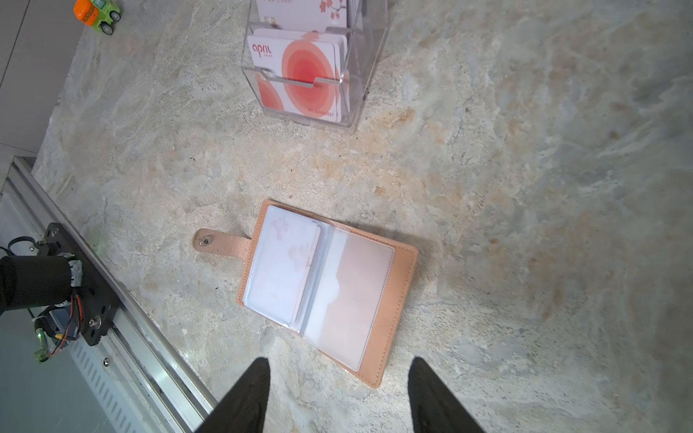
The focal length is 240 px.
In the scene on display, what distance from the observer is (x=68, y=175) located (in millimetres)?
396

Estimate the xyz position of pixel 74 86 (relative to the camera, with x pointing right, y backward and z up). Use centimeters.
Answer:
(-44.5, -41.5, 23.1)

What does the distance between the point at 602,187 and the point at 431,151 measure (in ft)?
0.360

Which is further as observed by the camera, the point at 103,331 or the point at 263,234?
the point at 103,331

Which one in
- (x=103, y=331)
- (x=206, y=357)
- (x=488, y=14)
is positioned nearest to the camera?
(x=488, y=14)

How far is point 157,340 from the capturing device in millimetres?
290

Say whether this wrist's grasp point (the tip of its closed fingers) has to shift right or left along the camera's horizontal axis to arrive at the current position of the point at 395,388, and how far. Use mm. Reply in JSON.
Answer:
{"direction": "right", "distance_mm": 47}

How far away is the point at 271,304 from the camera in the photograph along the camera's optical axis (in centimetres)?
22.7

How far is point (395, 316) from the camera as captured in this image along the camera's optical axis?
181mm

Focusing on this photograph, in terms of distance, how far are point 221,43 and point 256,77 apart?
0.423 feet

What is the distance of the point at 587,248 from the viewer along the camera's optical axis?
0.523 ft

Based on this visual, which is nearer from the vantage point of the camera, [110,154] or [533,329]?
[533,329]

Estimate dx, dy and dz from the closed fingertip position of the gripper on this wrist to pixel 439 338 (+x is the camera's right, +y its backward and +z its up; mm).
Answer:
(79, -92, -27)

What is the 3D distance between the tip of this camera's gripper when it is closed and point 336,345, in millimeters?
111

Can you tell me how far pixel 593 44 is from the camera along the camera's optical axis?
165mm

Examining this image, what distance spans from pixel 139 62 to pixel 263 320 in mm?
394

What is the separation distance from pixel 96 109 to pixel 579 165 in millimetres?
602

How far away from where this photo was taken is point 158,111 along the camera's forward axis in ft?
1.079

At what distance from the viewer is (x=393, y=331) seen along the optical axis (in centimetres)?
18.1

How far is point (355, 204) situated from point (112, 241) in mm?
354

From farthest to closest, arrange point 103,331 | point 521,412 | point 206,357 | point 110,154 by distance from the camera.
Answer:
point 110,154, point 103,331, point 206,357, point 521,412

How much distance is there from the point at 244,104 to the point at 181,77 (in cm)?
12.0

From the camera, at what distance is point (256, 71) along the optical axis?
216mm

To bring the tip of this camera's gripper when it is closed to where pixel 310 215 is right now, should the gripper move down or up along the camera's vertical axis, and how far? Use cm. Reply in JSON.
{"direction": "up", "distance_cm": 6.3}

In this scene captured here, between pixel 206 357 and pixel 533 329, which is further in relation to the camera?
pixel 206 357

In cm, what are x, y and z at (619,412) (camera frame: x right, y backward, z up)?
(17.4, -14.9, -10.4)

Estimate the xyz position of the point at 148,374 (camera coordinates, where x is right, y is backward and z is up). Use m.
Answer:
(-0.224, -0.290, -0.161)
